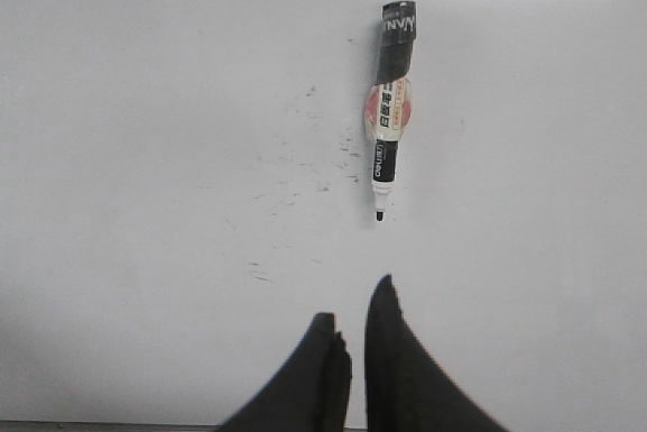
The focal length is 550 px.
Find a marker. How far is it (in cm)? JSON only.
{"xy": [387, 110], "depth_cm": 33.8}
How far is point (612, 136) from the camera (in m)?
0.367
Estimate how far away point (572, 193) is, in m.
0.383
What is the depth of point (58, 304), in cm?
42.8
